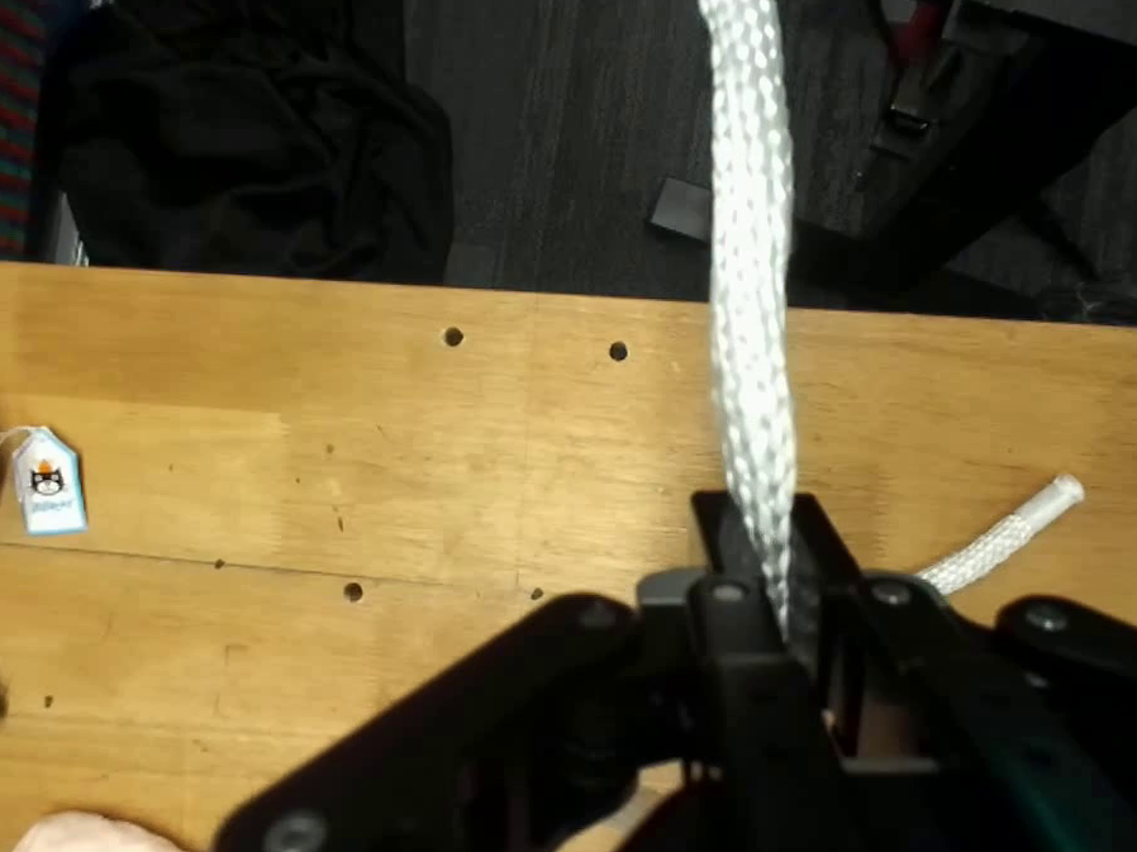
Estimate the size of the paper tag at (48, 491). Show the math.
Actual size ~ 5.5 cm
Edges: (39, 427), (55, 533)
Size in pixels = sqrt((55 - 39)**2 + (533 - 427)**2) = 107 px
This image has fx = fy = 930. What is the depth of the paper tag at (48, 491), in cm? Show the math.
Depth = focal length * actual size / size in pixels = 930 * 5.5 / 107 = 47.8 cm
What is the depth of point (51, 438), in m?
0.475
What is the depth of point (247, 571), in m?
0.466
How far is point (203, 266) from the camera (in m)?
1.439
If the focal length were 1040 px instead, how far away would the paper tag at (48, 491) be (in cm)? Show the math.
Depth = focal length * actual size / size in pixels = 1040 * 5.5 / 107 = 53.5 cm
